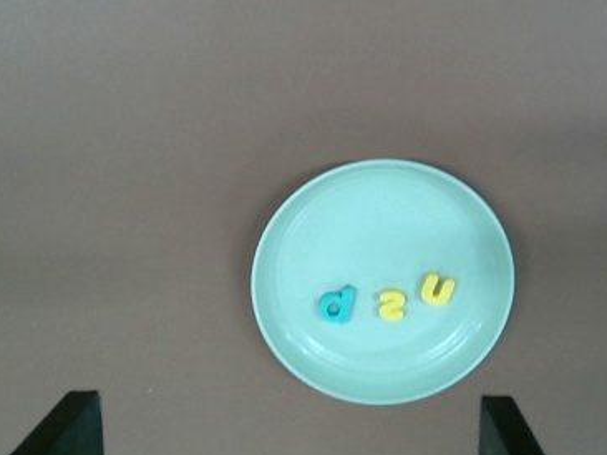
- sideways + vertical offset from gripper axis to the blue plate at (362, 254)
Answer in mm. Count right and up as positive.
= [32, -40]
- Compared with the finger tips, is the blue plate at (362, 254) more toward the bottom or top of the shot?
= top
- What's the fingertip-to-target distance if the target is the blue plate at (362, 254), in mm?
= 336
